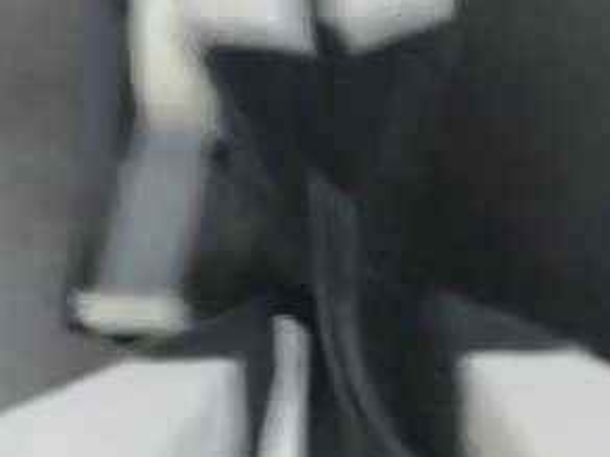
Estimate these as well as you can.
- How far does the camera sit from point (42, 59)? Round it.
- 41 cm
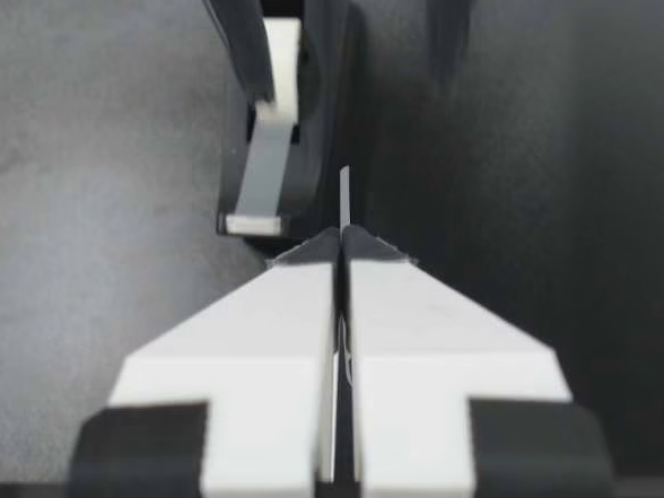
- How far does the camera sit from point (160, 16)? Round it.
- 42 cm
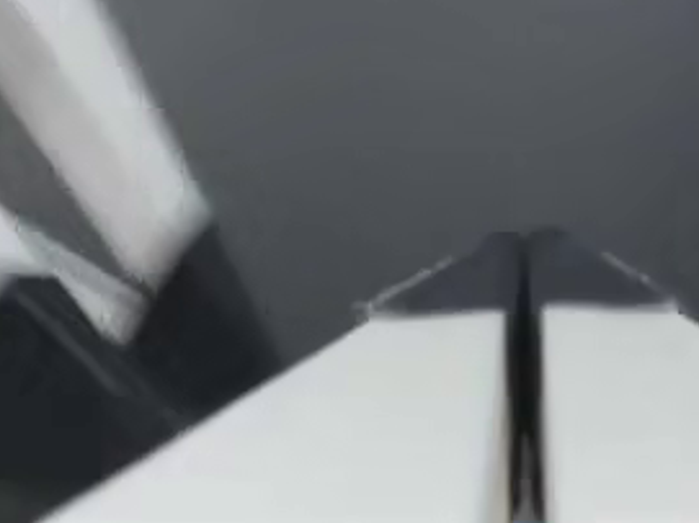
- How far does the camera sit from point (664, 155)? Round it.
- 41 cm
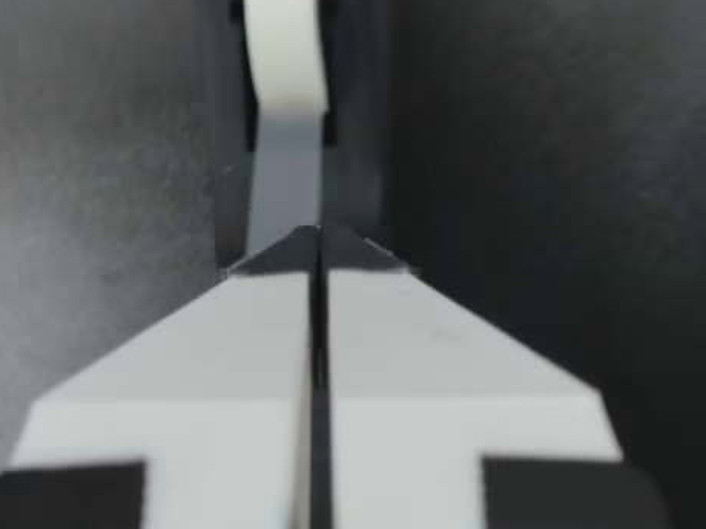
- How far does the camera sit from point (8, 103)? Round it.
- 34 cm
